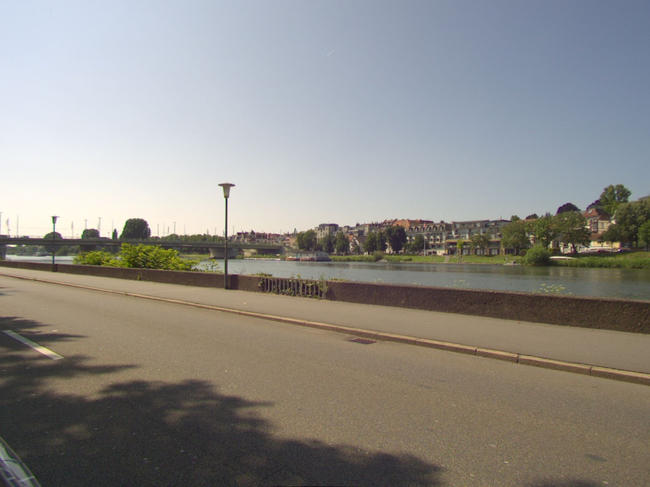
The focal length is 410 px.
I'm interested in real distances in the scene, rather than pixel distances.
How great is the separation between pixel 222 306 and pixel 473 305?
20.9 ft

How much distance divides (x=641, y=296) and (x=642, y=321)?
580 mm

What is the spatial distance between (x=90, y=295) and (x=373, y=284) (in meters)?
10.2

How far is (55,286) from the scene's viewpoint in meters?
18.2

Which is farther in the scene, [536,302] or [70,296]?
[70,296]

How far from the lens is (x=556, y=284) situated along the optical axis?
9.37m

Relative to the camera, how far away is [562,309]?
8.12m

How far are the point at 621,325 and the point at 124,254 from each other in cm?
2163

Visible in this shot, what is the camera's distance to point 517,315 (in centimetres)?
867

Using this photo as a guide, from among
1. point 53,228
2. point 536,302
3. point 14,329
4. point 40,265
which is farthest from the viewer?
point 40,265

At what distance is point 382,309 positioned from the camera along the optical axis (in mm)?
10116

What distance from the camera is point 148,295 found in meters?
13.6

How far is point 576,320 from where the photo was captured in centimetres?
799

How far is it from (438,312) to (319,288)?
12.9 feet

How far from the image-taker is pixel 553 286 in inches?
370

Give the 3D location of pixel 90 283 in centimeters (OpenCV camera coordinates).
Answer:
(-1114, 185, 1901)

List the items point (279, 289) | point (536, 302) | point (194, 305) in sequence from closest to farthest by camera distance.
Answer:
point (536, 302) < point (194, 305) < point (279, 289)

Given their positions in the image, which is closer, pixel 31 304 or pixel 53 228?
pixel 31 304

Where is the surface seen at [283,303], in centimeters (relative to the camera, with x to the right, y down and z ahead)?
(-117, 163, 1129)

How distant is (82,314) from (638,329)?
37.6ft

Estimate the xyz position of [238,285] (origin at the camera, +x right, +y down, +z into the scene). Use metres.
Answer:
(-3.19, 1.51, 14.81)

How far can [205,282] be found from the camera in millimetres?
16189
